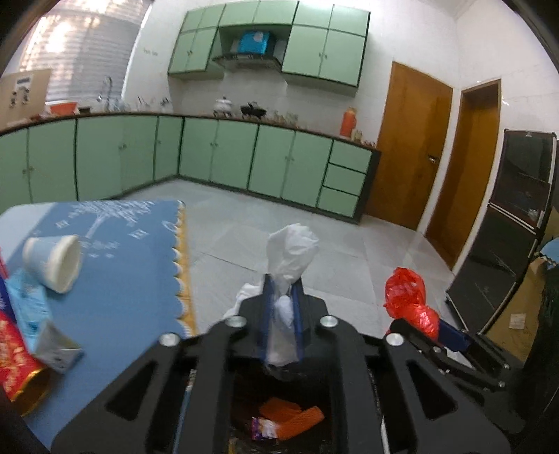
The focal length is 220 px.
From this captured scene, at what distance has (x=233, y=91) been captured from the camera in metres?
2.321

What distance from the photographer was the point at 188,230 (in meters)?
1.334

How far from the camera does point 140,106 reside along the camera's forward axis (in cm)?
180.7

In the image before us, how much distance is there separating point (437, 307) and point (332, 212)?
1342mm

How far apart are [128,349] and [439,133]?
3.095m

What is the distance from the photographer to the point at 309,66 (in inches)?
66.33

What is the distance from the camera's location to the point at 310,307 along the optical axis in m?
0.091

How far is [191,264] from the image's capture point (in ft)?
3.381

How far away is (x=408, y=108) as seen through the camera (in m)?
1.953

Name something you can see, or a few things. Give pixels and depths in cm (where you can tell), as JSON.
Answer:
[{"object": "red bag", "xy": [408, 296], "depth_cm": 14.9}, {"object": "light blue carton", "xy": [34, 321]}, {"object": "tipped paper cup", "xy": [53, 262]}, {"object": "blue cloth", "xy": [121, 280], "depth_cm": 19.1}, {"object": "black-lined trash bin", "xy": [280, 394]}, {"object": "crumpled white plastic bag", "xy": [291, 251], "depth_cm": 11.3}]

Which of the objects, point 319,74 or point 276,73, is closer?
point 319,74

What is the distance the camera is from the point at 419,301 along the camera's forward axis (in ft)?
0.468

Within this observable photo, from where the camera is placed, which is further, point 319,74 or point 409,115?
point 409,115

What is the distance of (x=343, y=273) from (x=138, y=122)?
2096mm

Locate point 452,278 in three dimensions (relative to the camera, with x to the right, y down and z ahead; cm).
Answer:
(153.9, 44.2, 144.6)

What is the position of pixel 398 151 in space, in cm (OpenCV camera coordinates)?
(140.4, -93.8, 219.5)

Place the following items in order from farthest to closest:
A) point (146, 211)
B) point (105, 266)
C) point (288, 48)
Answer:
point (288, 48) > point (146, 211) > point (105, 266)

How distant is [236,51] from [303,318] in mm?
3201
